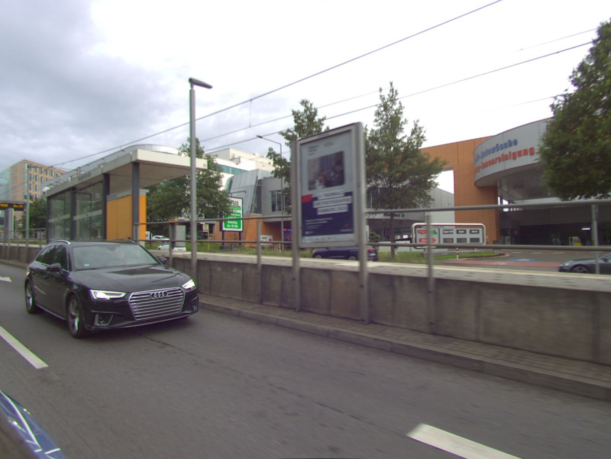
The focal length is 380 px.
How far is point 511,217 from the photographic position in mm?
69982

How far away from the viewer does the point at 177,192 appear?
149 feet

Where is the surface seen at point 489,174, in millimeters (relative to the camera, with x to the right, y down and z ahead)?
(24663, -7124, 49906)

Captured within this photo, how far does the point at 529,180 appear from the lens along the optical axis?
181ft

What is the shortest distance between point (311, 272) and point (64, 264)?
5426 mm

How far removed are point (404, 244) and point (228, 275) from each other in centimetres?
425

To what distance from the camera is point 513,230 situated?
6406 cm

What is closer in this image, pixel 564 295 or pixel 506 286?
pixel 564 295

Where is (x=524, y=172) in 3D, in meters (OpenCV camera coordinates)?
(28.97, -7.31, 49.06)

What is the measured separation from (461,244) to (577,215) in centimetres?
7426

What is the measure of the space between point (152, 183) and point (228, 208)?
114 feet

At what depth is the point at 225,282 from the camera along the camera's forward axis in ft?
27.1

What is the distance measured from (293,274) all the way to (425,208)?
2.81 meters

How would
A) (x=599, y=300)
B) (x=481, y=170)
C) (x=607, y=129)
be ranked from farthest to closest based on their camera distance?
(x=481, y=170) → (x=607, y=129) → (x=599, y=300)

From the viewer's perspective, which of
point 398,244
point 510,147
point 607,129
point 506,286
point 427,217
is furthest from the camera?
point 510,147

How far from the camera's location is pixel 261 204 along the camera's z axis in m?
61.2

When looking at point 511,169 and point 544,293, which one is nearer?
point 544,293

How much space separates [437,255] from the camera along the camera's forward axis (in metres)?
5.04

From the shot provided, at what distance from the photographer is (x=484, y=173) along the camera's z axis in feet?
169

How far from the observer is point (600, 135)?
62.5 ft

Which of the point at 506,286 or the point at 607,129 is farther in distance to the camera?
the point at 607,129

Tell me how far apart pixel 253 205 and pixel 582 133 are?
4604 centimetres

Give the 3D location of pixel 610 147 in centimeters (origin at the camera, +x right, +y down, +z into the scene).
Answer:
(1526, -400, 1836)
